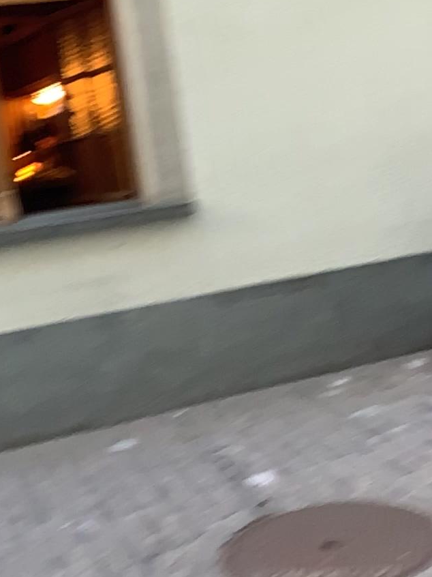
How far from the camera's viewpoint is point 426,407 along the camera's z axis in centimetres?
478

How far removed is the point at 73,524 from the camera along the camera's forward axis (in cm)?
404

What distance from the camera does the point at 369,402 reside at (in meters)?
5.00

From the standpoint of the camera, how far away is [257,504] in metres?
3.98

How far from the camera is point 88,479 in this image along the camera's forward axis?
14.9ft
